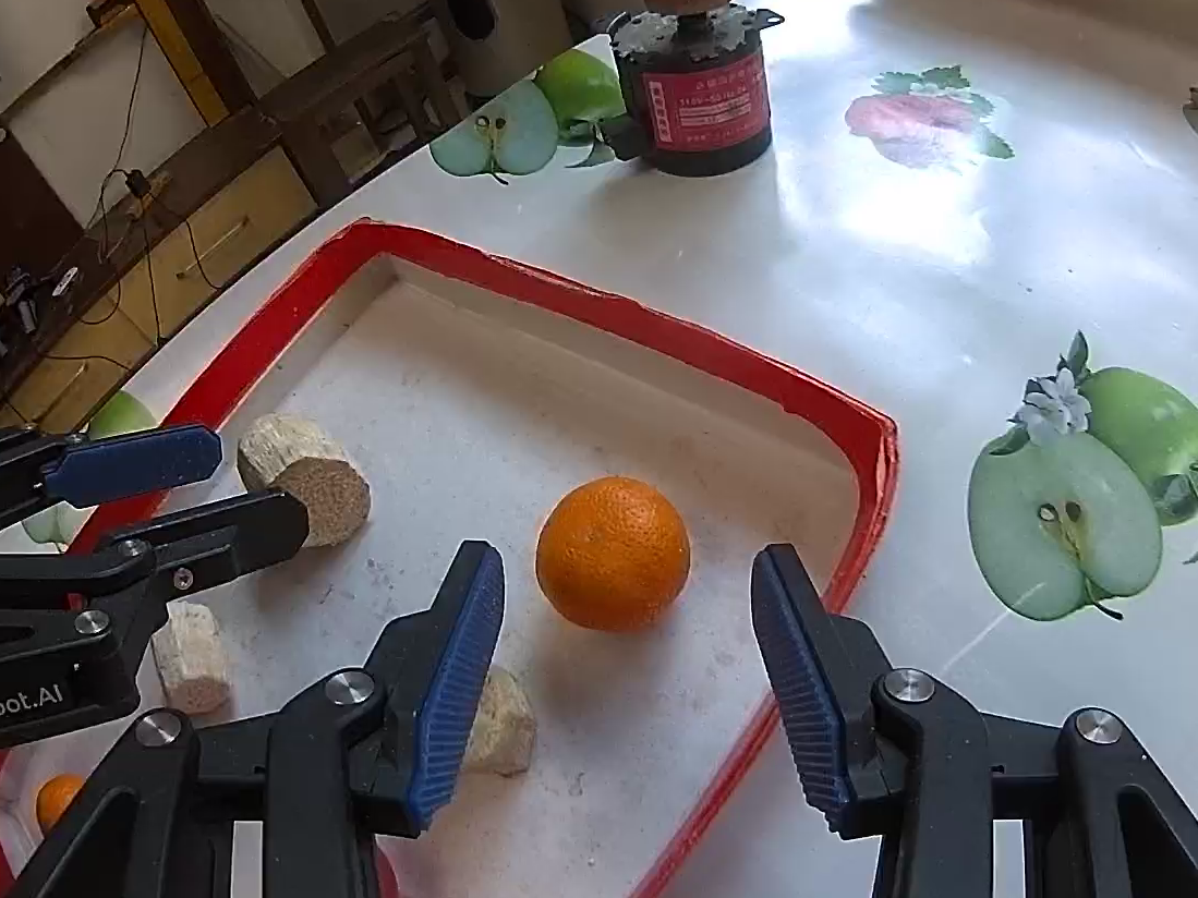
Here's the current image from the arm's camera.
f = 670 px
Q: Can the hand, opened 1.9 centimetres, get around the orange located at (614,548)? Answer yes or no.
A: No
Q: Work out how far the orange located at (614,548) is from the camera's viewpoint. Use cm.
A: 13.8 centimetres
Q: What distance is there between the orange located at (614,548) and the tray located at (474,380)? Use cm.
A: 9.3 centimetres
